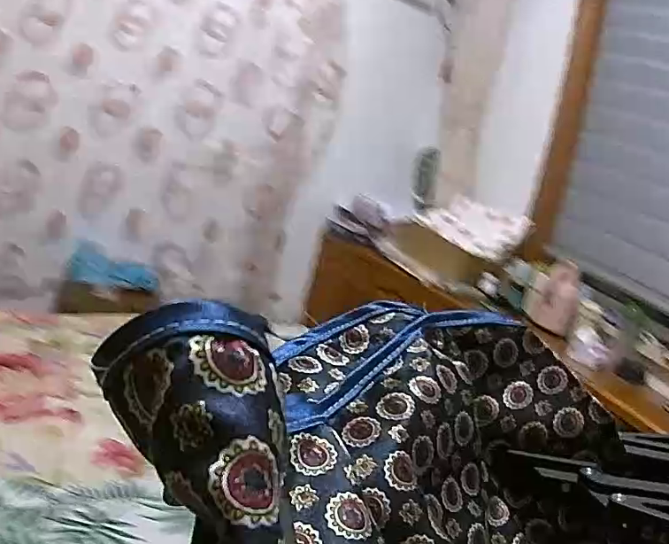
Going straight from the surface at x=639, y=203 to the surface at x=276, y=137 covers 139 cm.
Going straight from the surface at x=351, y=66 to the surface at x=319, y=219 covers 69 cm.
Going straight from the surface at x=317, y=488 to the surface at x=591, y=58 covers 223 cm.
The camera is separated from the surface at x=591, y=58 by 188 cm.
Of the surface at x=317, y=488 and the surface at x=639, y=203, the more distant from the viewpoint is the surface at x=639, y=203.
